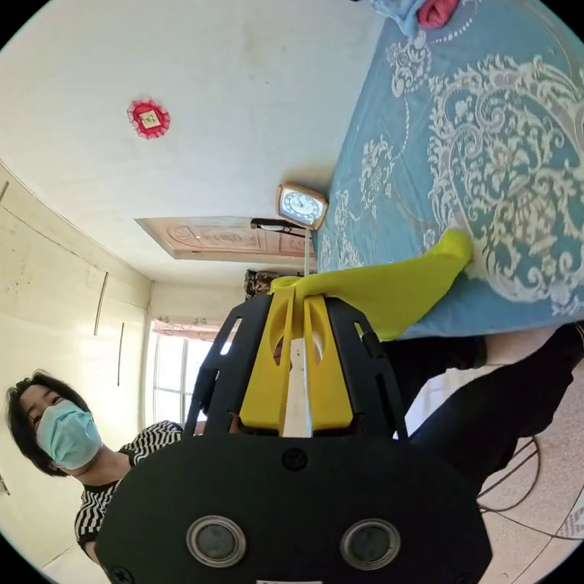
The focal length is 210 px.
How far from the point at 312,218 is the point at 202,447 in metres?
1.622

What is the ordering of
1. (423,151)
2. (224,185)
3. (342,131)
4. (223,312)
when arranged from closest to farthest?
(423,151) < (342,131) < (224,185) < (223,312)

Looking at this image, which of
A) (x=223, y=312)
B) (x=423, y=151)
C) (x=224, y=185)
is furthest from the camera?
(x=223, y=312)

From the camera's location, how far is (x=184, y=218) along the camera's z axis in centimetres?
185.1

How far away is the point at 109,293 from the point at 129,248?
2.617ft

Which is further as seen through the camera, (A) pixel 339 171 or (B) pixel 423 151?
(A) pixel 339 171

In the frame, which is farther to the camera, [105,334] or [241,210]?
[105,334]

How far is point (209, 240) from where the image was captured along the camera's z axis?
2335 millimetres

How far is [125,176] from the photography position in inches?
45.48

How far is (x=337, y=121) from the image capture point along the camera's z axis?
84.5cm

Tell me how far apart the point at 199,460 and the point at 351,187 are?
1034mm

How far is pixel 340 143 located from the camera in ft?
3.228

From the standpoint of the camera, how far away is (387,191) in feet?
1.867

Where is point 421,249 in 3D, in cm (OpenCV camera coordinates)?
(28.5, -9.3, 41.1)

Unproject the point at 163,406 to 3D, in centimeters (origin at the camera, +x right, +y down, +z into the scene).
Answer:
(-243.0, 215.0, 325.2)

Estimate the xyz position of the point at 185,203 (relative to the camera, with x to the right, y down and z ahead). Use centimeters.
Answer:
(-87.9, -73.2, 154.9)

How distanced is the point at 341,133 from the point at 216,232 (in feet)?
5.374

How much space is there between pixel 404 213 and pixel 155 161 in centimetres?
148.5

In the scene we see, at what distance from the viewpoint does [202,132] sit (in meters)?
0.926

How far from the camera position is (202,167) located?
1.194m

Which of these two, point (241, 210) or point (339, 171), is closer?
point (339, 171)

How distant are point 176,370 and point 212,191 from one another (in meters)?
3.328

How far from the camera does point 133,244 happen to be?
2.233 m
